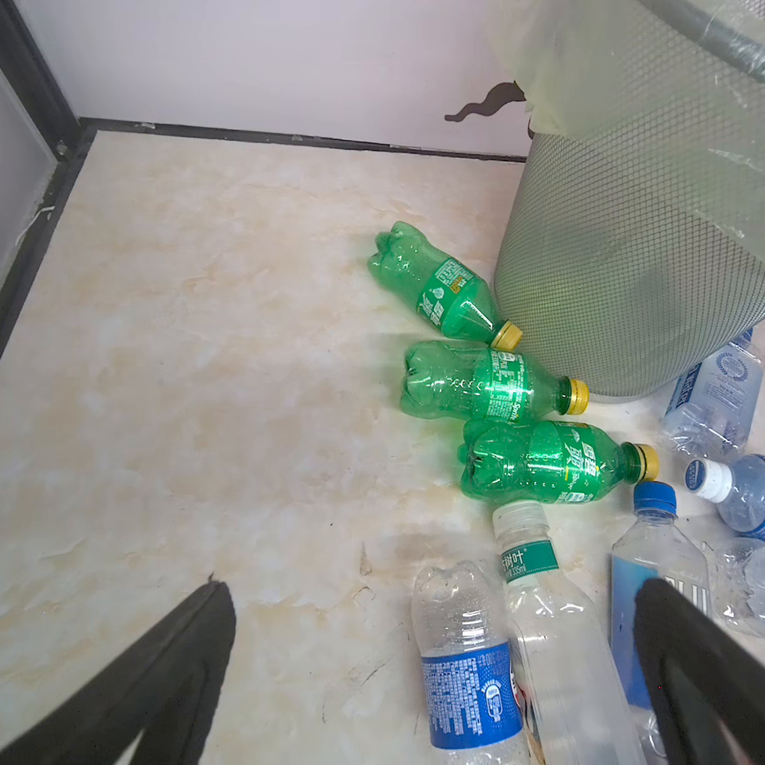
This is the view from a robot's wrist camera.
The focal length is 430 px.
(1) On which side of the gripper does the green yellow-capped bottle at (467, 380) appear in the picture, right or left?
Solution: right
(2) Relative to the green yellow-capped bottle at (467, 380), where is the yellow cap at (509, 336) along the camera's left/right, up/down and forward/back axes? Give it in millimetres.
Solution: 42 to the right; 36 up; 42 forward
